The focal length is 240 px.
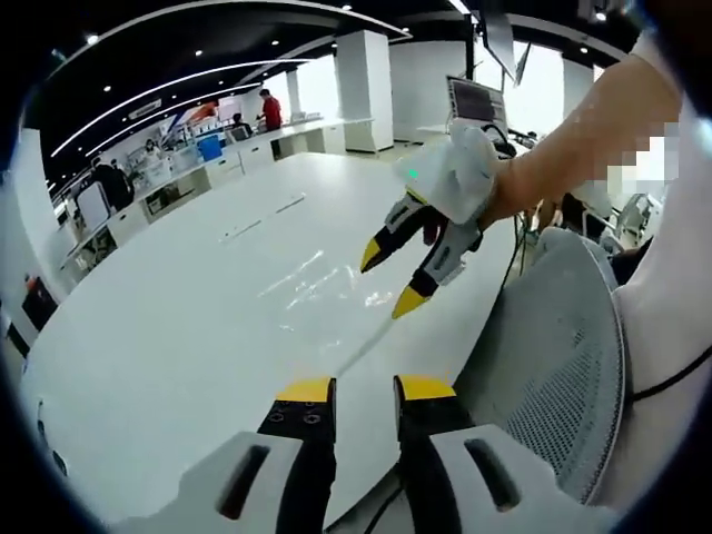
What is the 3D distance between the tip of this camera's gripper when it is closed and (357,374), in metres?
0.156

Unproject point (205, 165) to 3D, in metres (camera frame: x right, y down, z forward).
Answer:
(-1.540, -1.005, 1.774)

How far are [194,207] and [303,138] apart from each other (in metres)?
2.461

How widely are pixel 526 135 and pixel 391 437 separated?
71.03 inches

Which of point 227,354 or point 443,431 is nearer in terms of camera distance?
point 443,431

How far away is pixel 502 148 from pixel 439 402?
77.0 cm

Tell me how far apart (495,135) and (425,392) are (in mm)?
1038

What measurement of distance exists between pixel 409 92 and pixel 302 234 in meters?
4.996

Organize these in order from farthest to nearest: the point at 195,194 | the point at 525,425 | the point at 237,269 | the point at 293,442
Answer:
the point at 195,194, the point at 237,269, the point at 525,425, the point at 293,442

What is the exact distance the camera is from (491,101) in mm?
700

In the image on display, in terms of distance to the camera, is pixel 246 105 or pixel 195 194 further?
pixel 246 105

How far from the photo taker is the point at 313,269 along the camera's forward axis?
413 millimetres

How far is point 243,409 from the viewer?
0.720 feet

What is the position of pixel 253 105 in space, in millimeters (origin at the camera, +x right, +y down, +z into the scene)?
(-3198, -4759, 5139)

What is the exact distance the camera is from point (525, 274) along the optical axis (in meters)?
0.307

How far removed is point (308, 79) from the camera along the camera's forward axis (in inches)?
169.23

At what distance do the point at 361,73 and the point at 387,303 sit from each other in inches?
177.33

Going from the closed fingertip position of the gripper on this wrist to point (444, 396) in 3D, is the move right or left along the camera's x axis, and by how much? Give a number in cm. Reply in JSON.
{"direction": "right", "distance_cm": 3.6}

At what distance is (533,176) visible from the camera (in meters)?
0.173

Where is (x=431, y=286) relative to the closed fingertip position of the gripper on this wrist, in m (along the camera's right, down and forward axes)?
(0.071, -0.032, 0.105)

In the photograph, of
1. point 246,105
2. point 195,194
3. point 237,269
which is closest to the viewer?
point 237,269

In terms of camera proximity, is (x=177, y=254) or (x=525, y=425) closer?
(x=525, y=425)

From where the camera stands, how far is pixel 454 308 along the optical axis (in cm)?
32.7

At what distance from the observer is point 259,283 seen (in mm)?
394

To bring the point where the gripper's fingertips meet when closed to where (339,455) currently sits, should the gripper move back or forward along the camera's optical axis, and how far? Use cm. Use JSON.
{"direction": "forward", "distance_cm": 6.0}

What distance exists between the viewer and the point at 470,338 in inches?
11.21

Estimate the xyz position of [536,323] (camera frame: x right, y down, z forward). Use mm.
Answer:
(211, 67, 223)
